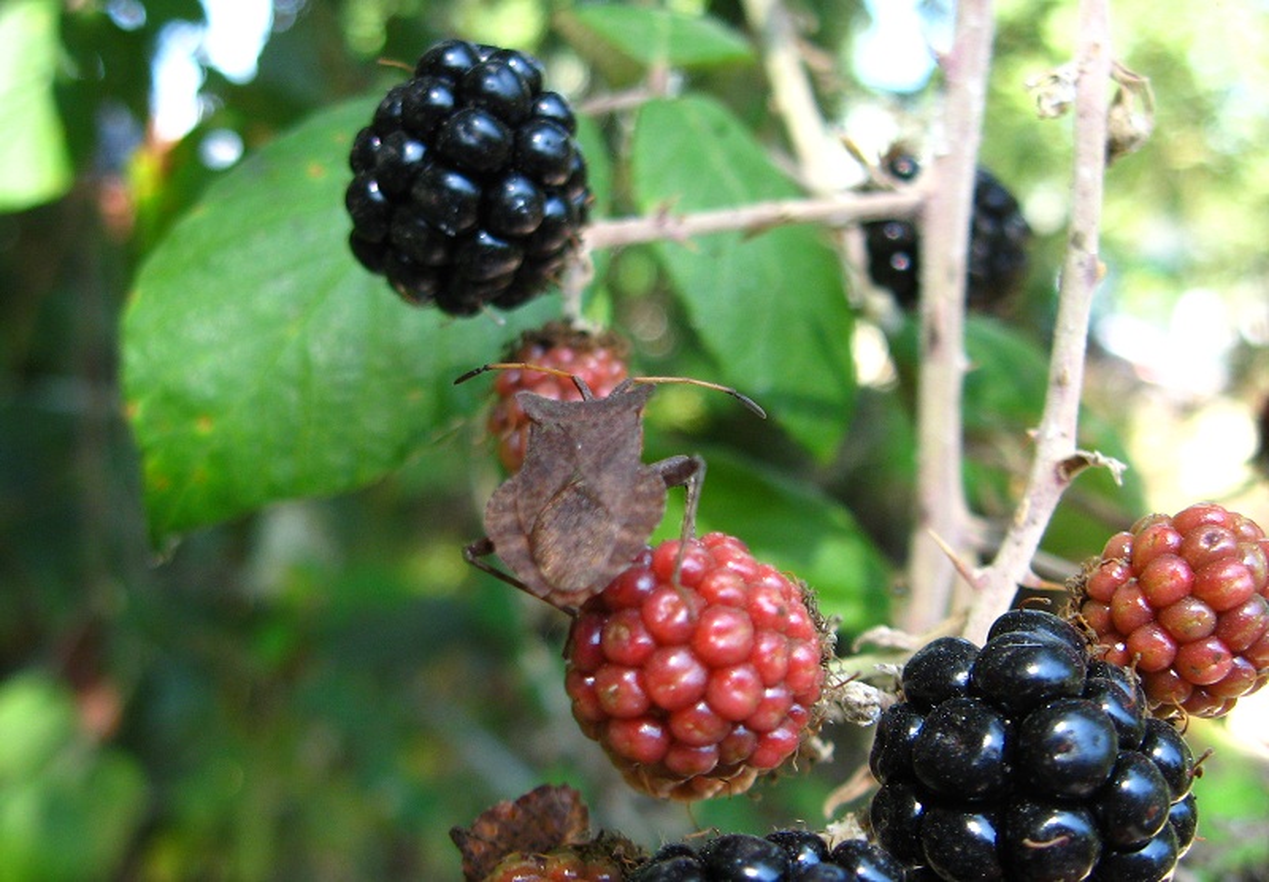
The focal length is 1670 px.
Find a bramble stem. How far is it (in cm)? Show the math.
Location: (747, 218)
Opposite edges: (582, 233), (919, 202)
Apparent size = sqrt((919 - 582)^2 + (233 - 202)^2) = 338 px
Physical size ≈ 2.5 cm
Depth = focal length * physical size / apparent size = 1670 * 2.5 / 338 = 12.4 cm
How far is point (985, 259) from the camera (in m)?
0.15
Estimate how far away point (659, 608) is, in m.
0.09
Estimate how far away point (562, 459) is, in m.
0.10
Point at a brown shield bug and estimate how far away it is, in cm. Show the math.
Location: (582, 490)
Opposite edges: (513, 582), (668, 379)
Apparent size = sqrt((668 - 513)^2 + (582 - 379)^2) = 255 px
Physical size ≈ 1.4 cm
Depth = focal length * physical size / apparent size = 1670 * 1.4 / 255 = 9.2 cm
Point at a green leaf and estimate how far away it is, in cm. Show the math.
Location: (286, 345)
Opposite edges: (197, 525), (371, 103)
Apparent size = sqrt((371 - 197)^2 + (525 - 103)^2) = 456 px
Physical size ≈ 3.6 cm
Depth = focal length * physical size / apparent size = 1670 * 3.6 / 456 = 13.2 cm
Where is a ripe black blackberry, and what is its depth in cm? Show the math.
Location: (468, 180)
Opposite edges: (446, 310), (490, 46)
Apparent size = sqrt((490 - 446)^2 + (310 - 46)^2) = 268 px
Physical size ≈ 1.8 cm
Depth = focal length * physical size / apparent size = 1670 * 1.8 / 268 = 11.2 cm
